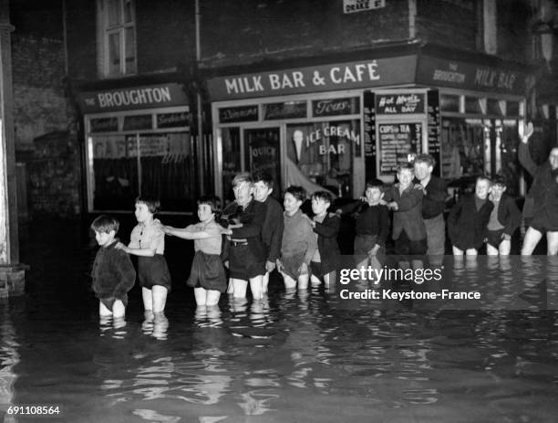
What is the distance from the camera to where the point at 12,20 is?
25344mm

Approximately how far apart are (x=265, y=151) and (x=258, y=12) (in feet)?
9.64

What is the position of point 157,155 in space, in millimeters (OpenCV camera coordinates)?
(-2907, -1329, 21297)

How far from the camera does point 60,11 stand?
23562 mm

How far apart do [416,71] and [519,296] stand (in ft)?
26.5

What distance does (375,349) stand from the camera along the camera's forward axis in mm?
6758

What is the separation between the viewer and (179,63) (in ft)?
66.0

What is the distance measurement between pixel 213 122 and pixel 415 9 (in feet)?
18.4

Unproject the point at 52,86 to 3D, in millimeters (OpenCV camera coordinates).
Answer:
(-6429, -3544, 25297)

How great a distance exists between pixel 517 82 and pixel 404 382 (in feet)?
51.1

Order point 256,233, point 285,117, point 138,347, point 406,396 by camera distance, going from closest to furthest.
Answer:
point 406,396 → point 138,347 → point 256,233 → point 285,117

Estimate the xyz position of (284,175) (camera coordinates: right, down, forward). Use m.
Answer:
(0.11, -0.75, 18.92)

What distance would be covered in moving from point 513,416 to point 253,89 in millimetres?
14653

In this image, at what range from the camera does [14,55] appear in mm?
24625

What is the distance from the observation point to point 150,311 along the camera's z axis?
28.3ft

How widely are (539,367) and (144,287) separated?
12.7 feet

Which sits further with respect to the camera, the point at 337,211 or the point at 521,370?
the point at 337,211

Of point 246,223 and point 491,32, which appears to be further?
point 491,32

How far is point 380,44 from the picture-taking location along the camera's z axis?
1673cm

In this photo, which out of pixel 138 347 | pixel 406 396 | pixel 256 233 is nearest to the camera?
pixel 406 396

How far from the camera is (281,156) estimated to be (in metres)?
19.0

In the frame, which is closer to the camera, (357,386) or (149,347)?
(357,386)

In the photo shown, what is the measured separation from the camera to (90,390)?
18.5ft
